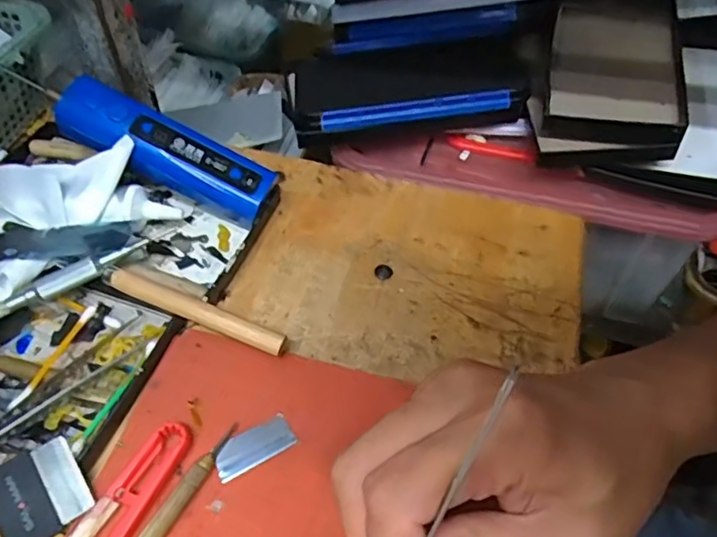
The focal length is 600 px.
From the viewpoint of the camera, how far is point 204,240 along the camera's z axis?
370 mm

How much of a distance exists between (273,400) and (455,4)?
324 mm

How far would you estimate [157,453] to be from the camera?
0.921ft

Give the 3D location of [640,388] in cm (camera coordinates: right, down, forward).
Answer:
(10.9, 4.6, 23.2)

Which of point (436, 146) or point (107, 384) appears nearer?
point (107, 384)

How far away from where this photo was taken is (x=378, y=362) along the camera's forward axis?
1.070ft

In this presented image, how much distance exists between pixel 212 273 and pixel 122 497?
13.3 centimetres

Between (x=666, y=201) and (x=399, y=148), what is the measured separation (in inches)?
7.91

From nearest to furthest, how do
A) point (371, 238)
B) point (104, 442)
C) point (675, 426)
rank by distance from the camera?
point (675, 426) → point (104, 442) → point (371, 238)

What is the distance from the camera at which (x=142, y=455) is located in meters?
0.279

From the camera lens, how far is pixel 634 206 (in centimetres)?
43.5

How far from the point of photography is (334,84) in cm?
49.1

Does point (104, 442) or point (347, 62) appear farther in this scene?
point (347, 62)

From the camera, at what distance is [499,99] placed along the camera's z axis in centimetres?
42.8

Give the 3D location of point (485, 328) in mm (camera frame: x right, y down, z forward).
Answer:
(72, 34, 340)

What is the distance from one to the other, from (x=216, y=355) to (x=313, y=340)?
52mm

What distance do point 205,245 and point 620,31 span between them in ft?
1.228

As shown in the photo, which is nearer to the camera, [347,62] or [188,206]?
[188,206]

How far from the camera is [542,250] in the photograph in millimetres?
374

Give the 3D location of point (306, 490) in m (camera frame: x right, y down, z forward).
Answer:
(-0.024, 0.102, 0.278)

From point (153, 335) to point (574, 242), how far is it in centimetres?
25.6

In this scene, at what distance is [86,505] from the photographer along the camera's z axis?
266 mm

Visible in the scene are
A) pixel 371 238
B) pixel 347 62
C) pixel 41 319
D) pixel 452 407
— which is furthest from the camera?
pixel 347 62
